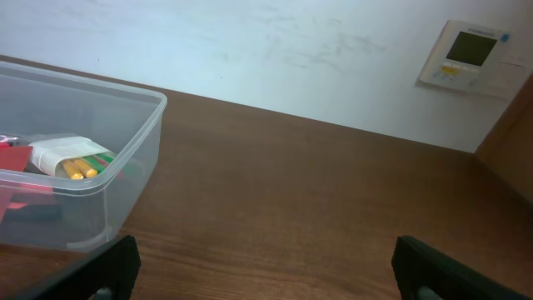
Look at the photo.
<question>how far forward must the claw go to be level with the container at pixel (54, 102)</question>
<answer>26 cm</answer>
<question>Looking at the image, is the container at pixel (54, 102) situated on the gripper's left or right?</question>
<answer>left</answer>
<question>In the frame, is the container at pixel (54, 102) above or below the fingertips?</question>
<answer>above</answer>
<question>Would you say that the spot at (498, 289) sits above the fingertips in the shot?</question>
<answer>no</answer>
